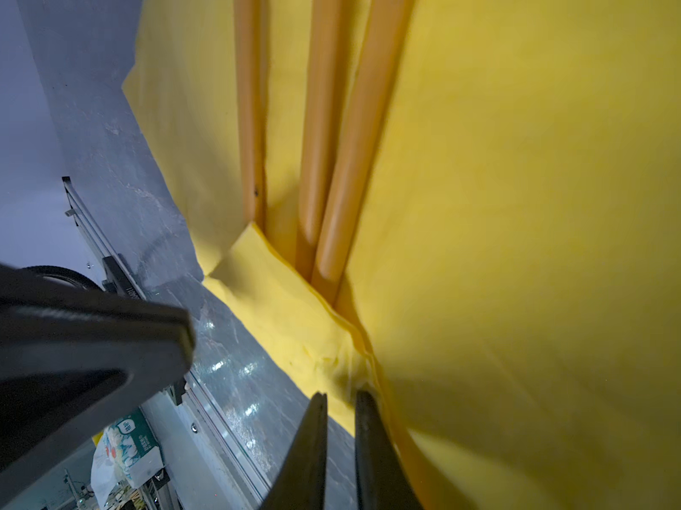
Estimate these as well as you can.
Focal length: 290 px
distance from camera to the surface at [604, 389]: 4.9cm
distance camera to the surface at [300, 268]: 8.8cm
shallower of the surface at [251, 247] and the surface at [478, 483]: the surface at [478, 483]
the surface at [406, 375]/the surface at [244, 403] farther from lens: the surface at [244, 403]
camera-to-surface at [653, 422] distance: 4.7cm
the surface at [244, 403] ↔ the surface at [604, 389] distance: 18.1cm
